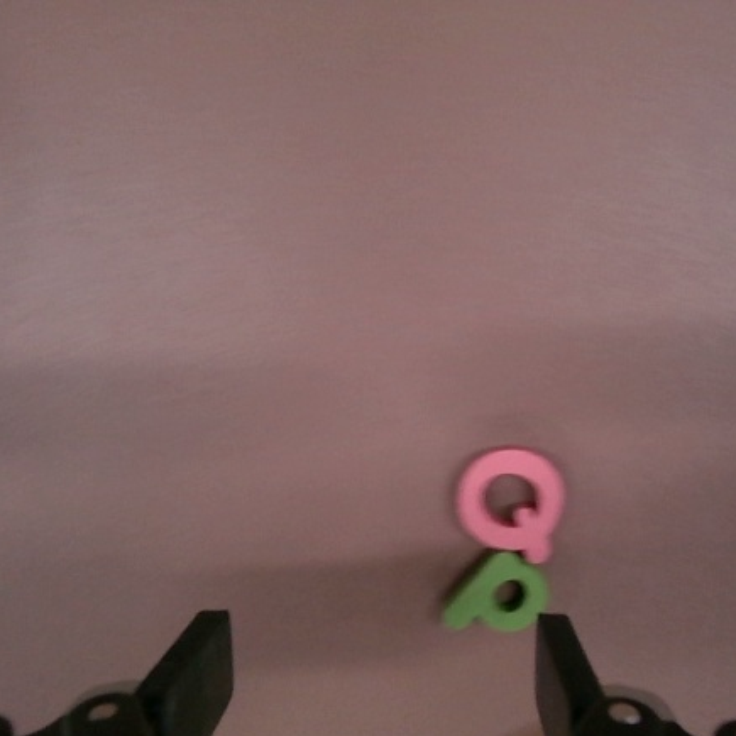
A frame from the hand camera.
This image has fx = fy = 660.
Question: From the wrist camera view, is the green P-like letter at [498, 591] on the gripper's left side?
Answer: No.

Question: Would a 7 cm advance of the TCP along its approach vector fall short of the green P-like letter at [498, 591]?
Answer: No.

